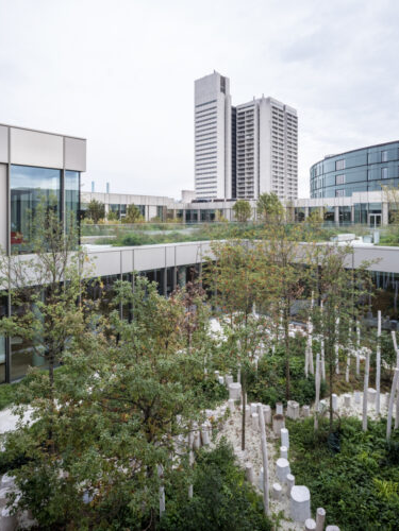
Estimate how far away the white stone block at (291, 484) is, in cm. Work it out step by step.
Endpoints: (290, 473), (289, 493)
True size ≈ 39.2 cm
Size in pixels = √((290 - 289)² + (493 - 473)²) = 20 px
Focal length ≈ 360 px
Distance = focal length · true size / size in pixels = 360 · 39.2 / 20 = 705.6 cm
